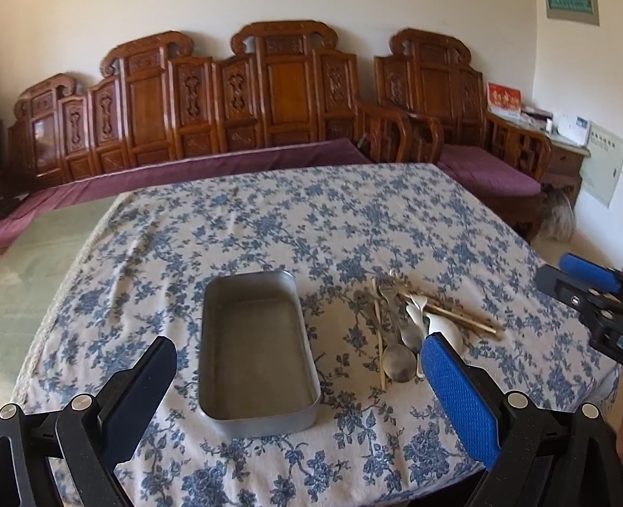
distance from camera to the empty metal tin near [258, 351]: 0.368 m
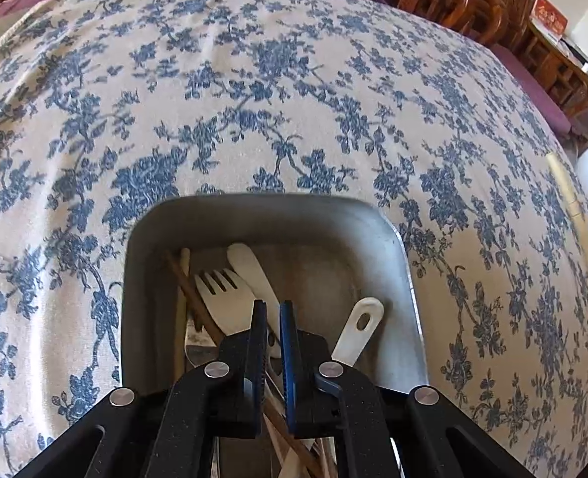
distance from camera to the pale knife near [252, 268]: 0.164 m
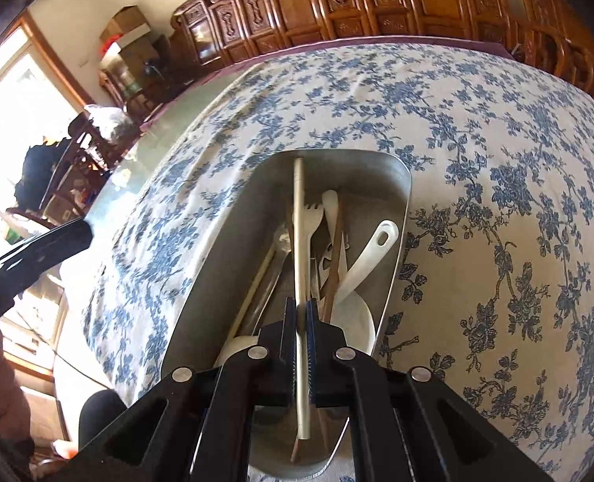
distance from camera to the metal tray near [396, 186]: 0.166 m
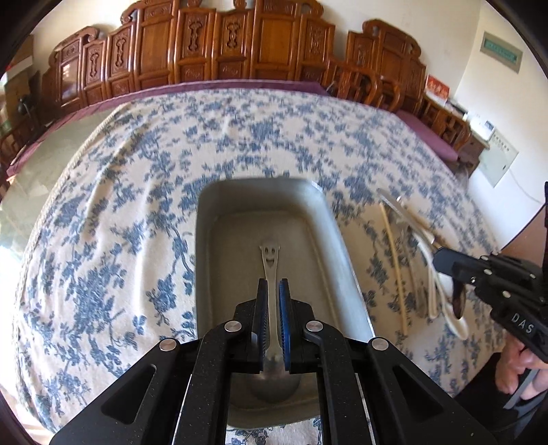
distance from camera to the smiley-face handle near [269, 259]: 0.212 m
